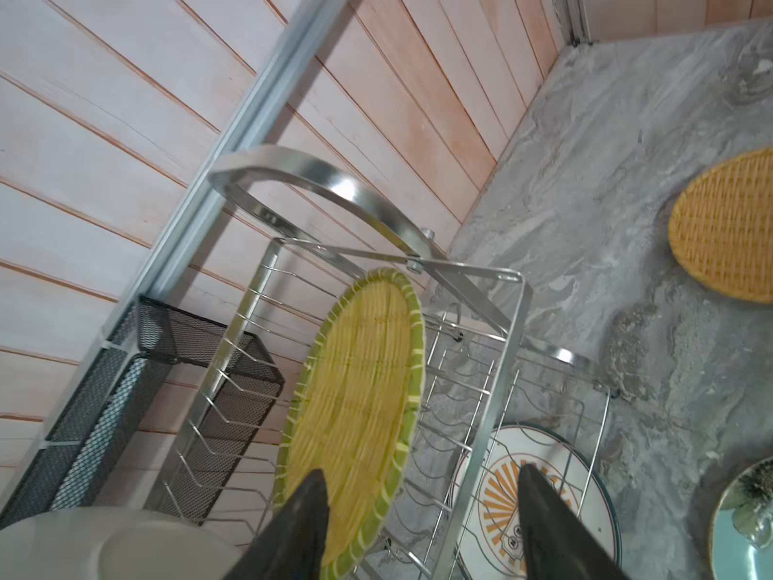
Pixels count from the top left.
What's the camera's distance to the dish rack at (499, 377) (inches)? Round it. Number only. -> 5
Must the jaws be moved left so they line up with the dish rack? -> No
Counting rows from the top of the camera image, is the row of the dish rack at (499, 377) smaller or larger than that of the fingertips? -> Smaller
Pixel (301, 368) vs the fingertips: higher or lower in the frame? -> Higher
